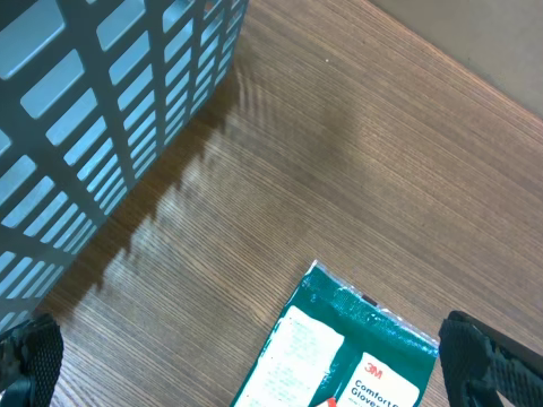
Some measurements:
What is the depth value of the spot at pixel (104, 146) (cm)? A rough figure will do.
I'd say 19 cm.

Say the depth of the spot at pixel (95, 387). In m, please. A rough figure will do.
Maybe 0.28 m.

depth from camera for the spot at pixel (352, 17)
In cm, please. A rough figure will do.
44 cm or so.

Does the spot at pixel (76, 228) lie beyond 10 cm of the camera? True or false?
true

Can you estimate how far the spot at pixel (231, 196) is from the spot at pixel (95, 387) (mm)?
About 192 mm, straight-line.

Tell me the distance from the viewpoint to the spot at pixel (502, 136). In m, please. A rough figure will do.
About 0.42 m from the camera.

